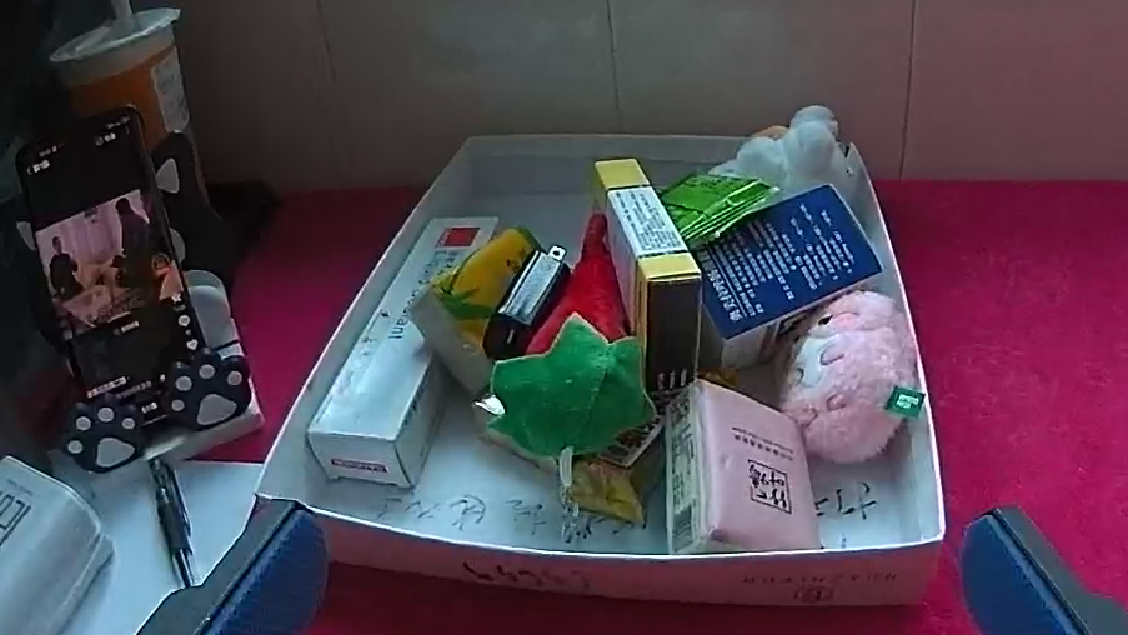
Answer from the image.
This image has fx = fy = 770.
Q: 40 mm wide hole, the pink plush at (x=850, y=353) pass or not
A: No
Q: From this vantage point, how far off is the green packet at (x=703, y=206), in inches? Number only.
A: 13.2
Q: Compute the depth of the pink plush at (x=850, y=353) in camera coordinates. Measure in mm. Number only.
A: 295
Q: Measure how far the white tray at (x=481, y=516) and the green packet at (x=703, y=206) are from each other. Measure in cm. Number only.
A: 16.2
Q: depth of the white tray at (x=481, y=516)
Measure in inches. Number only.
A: 11.7
